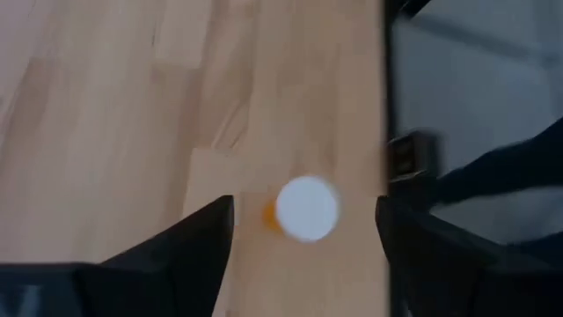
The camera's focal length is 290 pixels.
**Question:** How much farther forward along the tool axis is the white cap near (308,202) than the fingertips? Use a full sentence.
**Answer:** Moving straight along its axis, the tool tip reaches the level of the white cap near (308,202) after 8.4 cm.

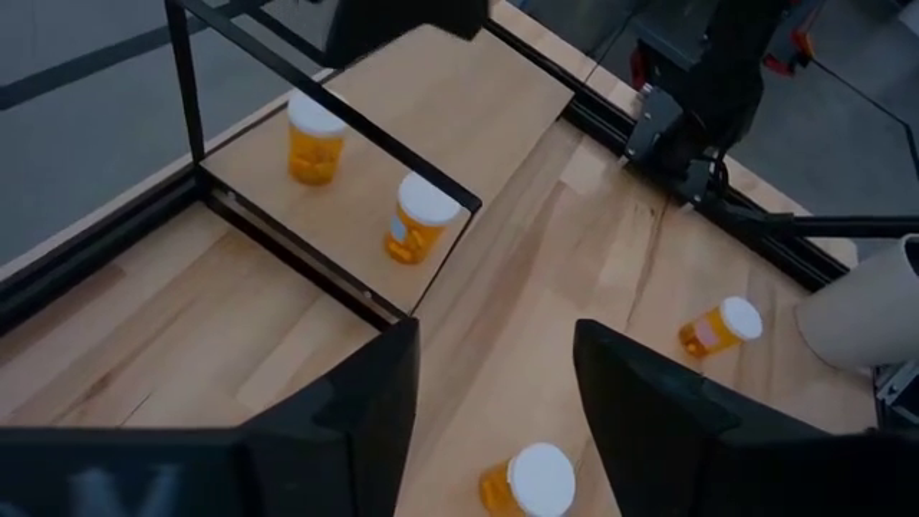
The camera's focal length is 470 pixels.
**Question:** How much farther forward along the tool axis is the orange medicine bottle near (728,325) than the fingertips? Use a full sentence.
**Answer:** Moving straight along its axis, the tool tip reaches the level of the orange medicine bottle near (728,325) after 30.4 cm.

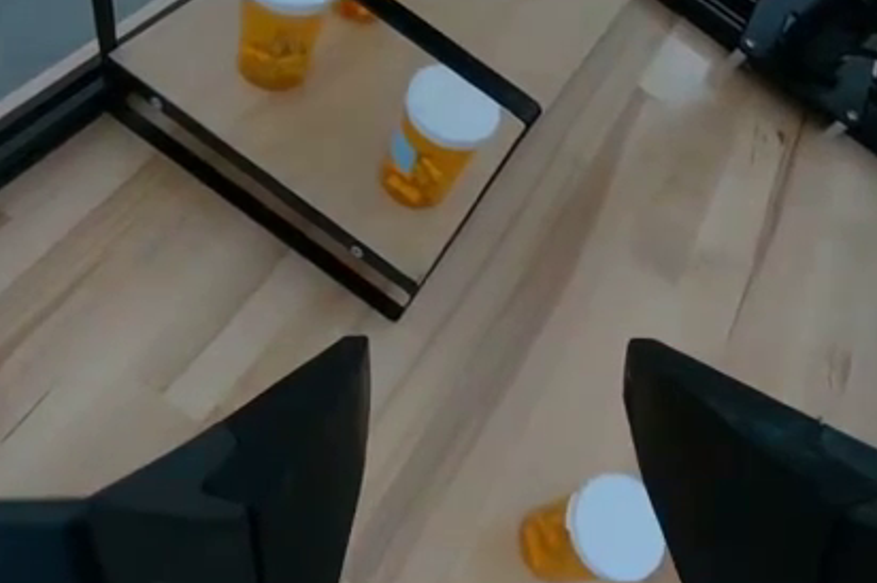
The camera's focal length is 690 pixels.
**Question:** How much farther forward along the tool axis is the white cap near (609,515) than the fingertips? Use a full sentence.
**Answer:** Moving straight along its axis, the tool tip reaches the level of the white cap near (609,515) after 14.6 cm.

